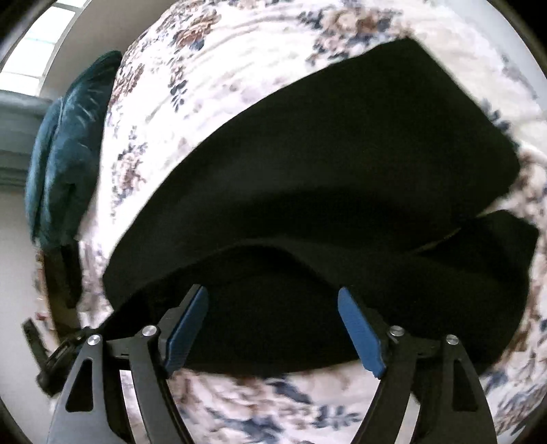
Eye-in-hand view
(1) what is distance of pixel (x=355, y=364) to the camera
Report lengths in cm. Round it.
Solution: 21 cm
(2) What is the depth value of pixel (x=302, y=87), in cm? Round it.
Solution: 22 cm
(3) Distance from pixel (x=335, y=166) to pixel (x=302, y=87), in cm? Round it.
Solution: 12 cm
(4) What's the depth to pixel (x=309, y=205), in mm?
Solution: 216 mm
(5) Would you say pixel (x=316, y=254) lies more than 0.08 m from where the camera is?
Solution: yep
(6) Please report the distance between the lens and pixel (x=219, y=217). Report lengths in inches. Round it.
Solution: 10 in
